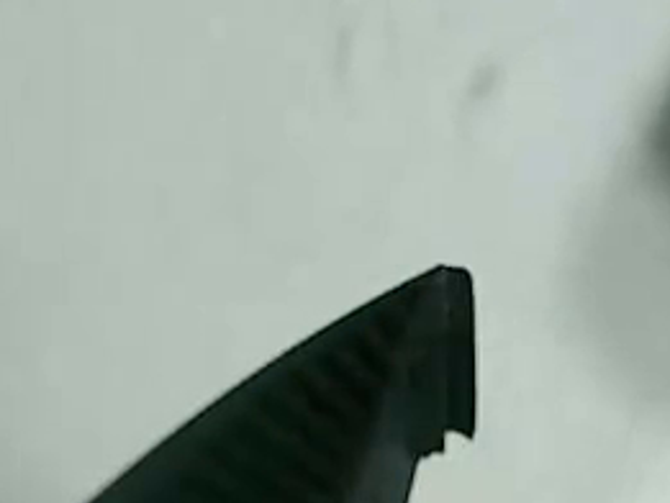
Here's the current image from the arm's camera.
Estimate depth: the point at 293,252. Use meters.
about 0.272 m
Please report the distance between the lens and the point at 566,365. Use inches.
about 10.9 in
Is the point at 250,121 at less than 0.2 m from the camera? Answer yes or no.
no
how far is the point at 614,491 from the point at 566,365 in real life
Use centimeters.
about 3.4 cm
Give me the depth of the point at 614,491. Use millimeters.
about 282 mm
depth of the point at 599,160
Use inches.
about 10.6 in
